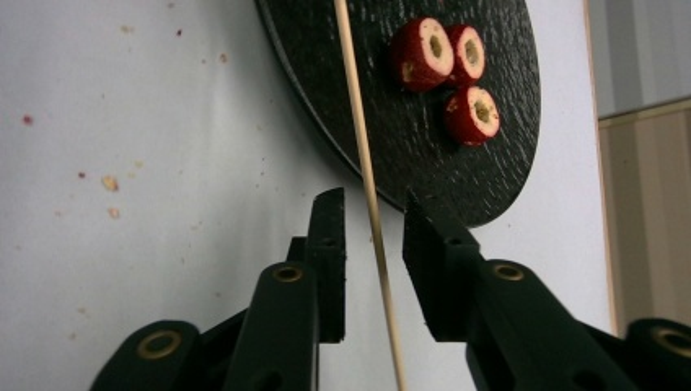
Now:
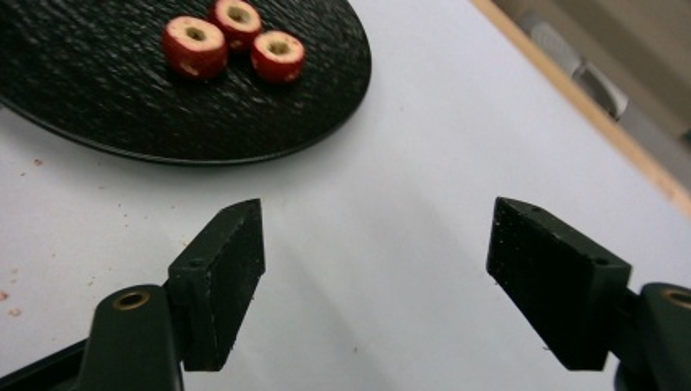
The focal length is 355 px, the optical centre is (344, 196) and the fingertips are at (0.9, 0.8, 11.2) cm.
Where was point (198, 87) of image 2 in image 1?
[394, 90]
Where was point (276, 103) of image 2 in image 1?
[442, 157]
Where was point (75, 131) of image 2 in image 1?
[295, 67]
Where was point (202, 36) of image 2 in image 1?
[438, 52]
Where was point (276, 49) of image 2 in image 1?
[478, 110]
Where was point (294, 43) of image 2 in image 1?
[494, 116]
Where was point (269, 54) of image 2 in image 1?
[473, 113]
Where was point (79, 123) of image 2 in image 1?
[300, 60]
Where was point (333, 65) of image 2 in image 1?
[498, 155]
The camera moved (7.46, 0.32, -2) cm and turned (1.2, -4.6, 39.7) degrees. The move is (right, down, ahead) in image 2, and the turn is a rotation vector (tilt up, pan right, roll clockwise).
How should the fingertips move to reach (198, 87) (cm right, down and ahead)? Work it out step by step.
In image 1: (394, 90)
Lens distortion: small
Without the rotation = (394, 90) rotated by (-1.2, 4.6, -39.7) degrees = (343, 80)
Disparity in x = 343 - 198 = 145 px
Pixels from centre = 343 - 344 = -1 px
Depth = (focal length * move right - pixels from centre * move ahead) / disparity = (355 * 7.46 - (-1) * (-2)) / 145 = (2648.3 - 2) / 145 = 2646.3 / 145 = 18.3 cm
Right of the camera = (x - centre x) * depth / focal length = (198 - 344) * 18.3 / 355 = -7.5 cm
Down from the camera = (y - centre y) * depth / focal length = (87 - 196) * 18.3 / 355 = -5.6 cm
Offset = (right, down, depth) - fingertips = (-7.5, -5.6, 18.3) - (0.9, 0.8, 11.2) = (-8.4, -6.4, 7.1) cm
If I closed now, would that point be between the fingertips? no
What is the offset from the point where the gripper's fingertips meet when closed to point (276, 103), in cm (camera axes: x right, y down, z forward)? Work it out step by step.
In image 1: (442, 157)
Lens distortion: small
Without the rotation = (442, 157) rotated by (-1.2, 4.6, -39.7) degrees = (424, 99)
Disparity in x = 424 - 276 = 148 px
Pixels from centre = 424 - 344 = 80 px
Depth = (focal length * move right - pixels from centre * move ahead) / disparity = (355 * 7.46 - 80 * (-2)) / 148 = (2648.3 - (-160)) / 148 = 2808.3 / 148 = 19.0 cm
Right of the camera = (x - centre x) * depth / focal length = (276 - 344) * 19.0 / 355 = -3.6 cm
Down from the camera = (y - centre y) * depth / focal length = (103 - 196) * 19.0 / 355 = -5.0 cm
Offset = (right, down, depth) - fingertips = (-3.6, -5.0, 19.0) - (0.9, 0.8, 11.2) = (-4.5, -5.8, 7.8) cm
If I closed now, would that point be between the fingertips? no
